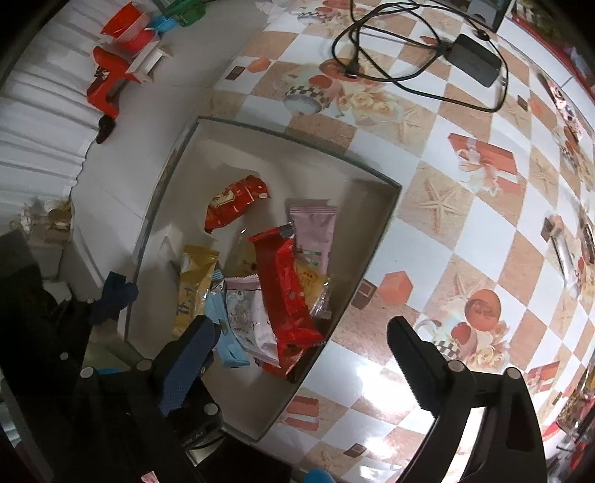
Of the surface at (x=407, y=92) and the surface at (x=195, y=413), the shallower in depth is the surface at (x=195, y=413).
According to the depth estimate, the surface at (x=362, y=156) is 0.20 m from the camera.
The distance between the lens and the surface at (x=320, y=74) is 0.20 m.
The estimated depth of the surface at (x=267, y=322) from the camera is 0.18 m.
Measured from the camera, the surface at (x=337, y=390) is 0.21 m away.
